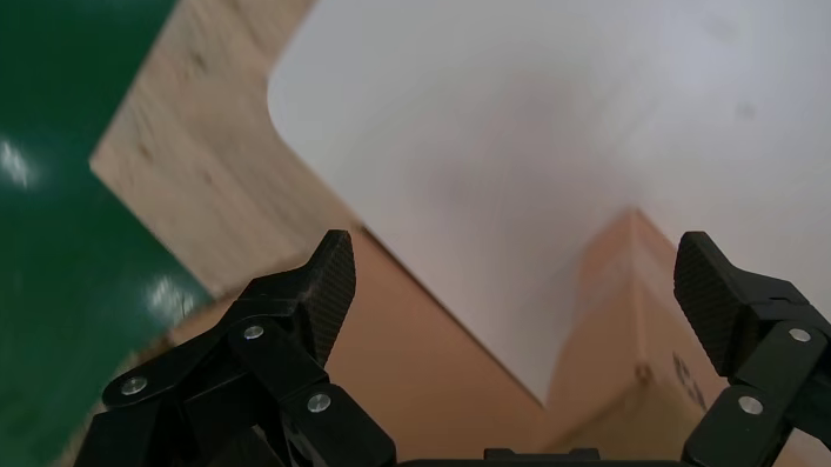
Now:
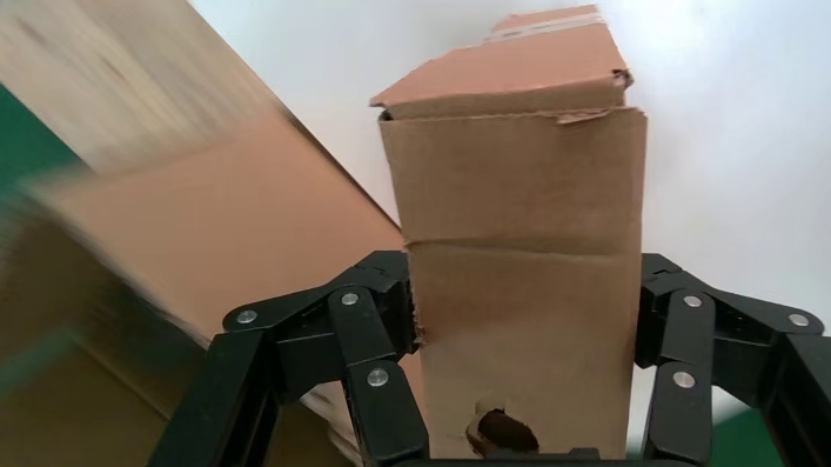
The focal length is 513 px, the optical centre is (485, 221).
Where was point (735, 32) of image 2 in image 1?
[775, 101]
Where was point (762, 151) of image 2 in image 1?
[820, 214]
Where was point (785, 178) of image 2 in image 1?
out of view
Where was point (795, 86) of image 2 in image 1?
out of view
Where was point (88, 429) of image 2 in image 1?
out of view
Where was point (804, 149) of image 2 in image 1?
out of view
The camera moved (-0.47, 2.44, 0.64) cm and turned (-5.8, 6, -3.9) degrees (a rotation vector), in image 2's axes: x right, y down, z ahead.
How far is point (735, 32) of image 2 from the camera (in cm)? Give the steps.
Match in image 1: (775, 101)
Lens distortion: small
Without the rotation = (775, 101) rotated by (5.8, -6, 3.9) degrees = (723, 71)
Shift in y = 71 − 32 = 39 px
Pixels from centre = 71 − 221 = -150 px
Depth = (focal length × move down − pixels from centre × move ahead) / shift = (513 × 2.44 − (-150) × 0.64) / 39 = (1251.72 − (-96)) / 39 = 1347.72 / 39 = 34.6 cm
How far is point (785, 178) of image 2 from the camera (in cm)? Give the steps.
Match in image 1: out of view, so can't triangulate
Estimated depth ≈ 38.0 cm
